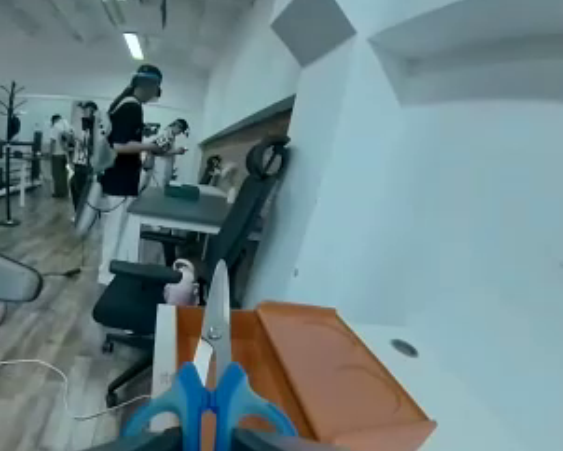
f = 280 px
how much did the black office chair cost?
can't tell from a photo

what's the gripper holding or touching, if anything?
looks like blue-handled scissors

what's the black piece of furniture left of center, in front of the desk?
an office chair

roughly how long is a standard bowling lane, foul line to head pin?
about 18 m (60 ft)

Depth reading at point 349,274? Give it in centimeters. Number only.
98.6

